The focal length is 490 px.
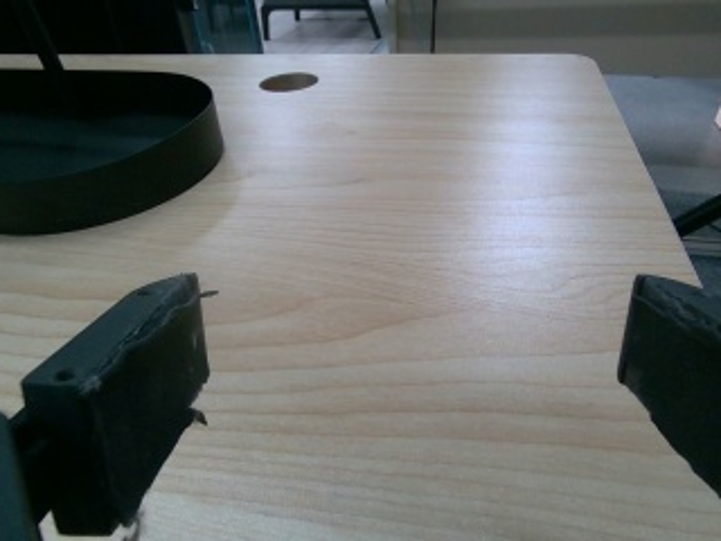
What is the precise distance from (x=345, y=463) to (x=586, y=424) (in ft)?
0.230

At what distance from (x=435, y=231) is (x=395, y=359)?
0.259 ft

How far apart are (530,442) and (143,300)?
0.357ft

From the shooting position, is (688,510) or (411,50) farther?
(411,50)

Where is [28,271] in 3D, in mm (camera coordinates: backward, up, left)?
(-222, 0, 149)

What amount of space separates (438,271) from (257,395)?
0.286 ft

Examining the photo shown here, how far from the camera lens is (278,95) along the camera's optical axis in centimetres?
38.8

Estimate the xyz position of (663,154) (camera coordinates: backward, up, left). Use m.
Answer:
(-1.684, 0.409, -1.066)

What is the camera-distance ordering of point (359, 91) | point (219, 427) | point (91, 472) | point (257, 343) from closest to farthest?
point (91, 472) → point (219, 427) → point (257, 343) → point (359, 91)

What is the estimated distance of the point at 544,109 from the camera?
1.077ft

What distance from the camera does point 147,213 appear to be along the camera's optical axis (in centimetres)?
25.6

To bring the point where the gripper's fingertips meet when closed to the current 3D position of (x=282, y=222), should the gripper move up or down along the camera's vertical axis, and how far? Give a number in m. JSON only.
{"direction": "up", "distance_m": 0.030}

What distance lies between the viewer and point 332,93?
386 mm

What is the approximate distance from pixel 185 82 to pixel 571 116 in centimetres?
25.4

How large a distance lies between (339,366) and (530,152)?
0.608ft

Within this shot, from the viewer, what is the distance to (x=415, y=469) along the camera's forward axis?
5.23 inches

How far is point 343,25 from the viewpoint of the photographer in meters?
2.991

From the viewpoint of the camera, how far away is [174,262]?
0.718 ft

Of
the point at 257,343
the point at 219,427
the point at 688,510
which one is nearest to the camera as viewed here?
the point at 688,510

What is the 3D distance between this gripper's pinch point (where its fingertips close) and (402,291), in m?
0.080

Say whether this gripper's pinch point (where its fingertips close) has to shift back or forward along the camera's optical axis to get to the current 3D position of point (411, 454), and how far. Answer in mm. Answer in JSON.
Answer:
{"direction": "forward", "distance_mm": 24}

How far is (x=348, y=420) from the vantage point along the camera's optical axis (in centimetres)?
14.7

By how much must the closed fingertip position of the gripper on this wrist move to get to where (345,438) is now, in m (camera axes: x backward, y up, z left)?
(-0.030, -0.042, 0.016)

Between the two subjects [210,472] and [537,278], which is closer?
[210,472]

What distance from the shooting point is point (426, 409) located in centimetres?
14.8

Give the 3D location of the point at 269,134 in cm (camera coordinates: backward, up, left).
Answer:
(-32.8, 9.1, 6.1)

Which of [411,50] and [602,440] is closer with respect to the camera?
[602,440]
